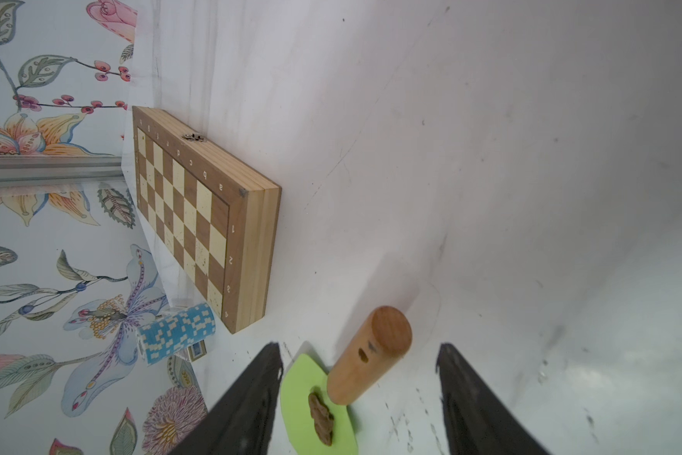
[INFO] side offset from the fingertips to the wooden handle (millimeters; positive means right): 9
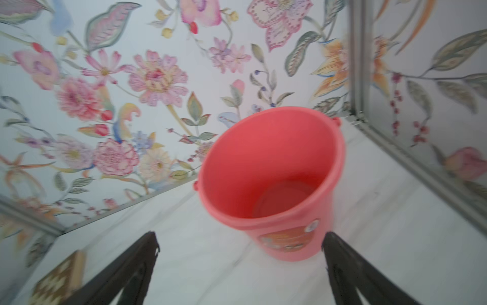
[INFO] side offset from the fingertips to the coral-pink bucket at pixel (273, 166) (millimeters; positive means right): 75
